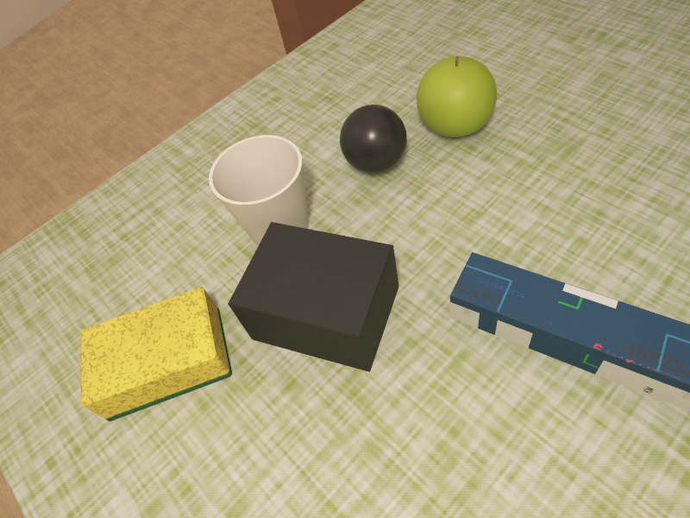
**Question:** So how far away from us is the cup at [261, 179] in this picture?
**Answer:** Close to 49.6 centimetres.

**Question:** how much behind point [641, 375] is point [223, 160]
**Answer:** Looks like 11.1 centimetres.

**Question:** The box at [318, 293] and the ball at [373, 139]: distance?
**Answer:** Roughly 17.4 centimetres in a straight line.

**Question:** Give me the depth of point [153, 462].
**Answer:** It's about 39.4 centimetres away.

